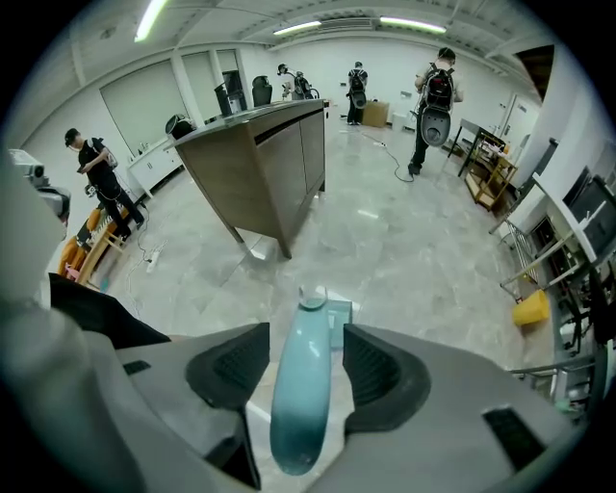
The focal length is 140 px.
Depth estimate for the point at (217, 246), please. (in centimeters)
~103.1 cm

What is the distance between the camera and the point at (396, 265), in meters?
~0.823 m

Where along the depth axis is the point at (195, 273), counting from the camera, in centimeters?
~91.7 cm

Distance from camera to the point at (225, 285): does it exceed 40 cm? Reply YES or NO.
YES

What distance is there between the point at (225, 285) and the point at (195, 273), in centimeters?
~30.7 cm

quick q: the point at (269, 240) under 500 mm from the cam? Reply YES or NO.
NO

